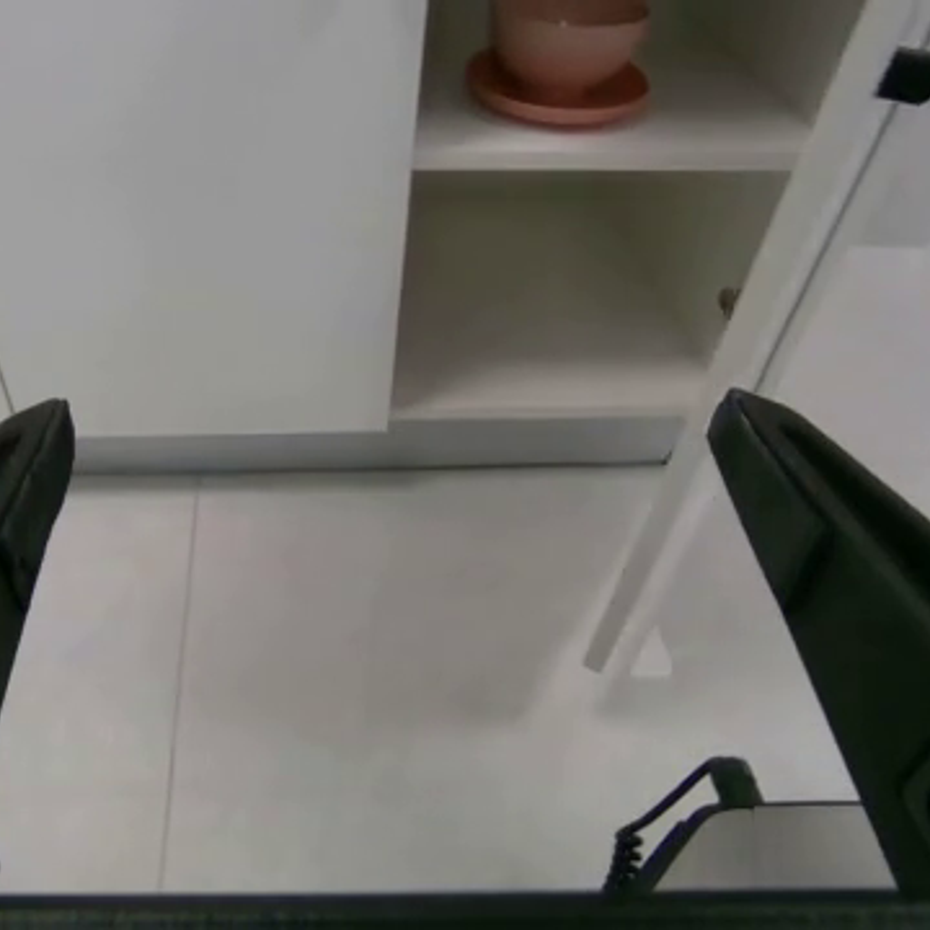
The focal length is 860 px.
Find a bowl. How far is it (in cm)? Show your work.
Location: (567, 40)
Edges: (497, 50), (634, 50)
Span in pixels = 634 - 497 = 137 px
True span ≈ 12.1 cm
Distance from the camera = focal length × true span / span in pixels = 860 × 12.1 / 137 = 76.0 cm
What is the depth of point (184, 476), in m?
0.994
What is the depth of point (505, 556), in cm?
93.5
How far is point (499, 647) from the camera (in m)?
0.863
